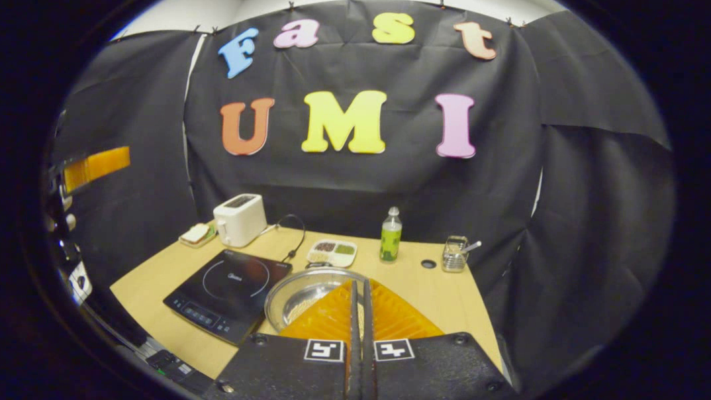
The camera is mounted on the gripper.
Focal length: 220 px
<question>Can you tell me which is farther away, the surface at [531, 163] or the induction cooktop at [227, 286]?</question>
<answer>the surface at [531, 163]</answer>
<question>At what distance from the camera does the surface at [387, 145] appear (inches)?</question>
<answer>33.3 inches</answer>
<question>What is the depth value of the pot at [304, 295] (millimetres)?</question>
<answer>476 millimetres</answer>
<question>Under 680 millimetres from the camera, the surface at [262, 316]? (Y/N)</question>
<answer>Y</answer>
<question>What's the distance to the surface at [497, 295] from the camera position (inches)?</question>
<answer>35.0 inches</answer>
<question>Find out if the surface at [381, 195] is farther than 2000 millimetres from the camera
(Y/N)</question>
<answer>N</answer>
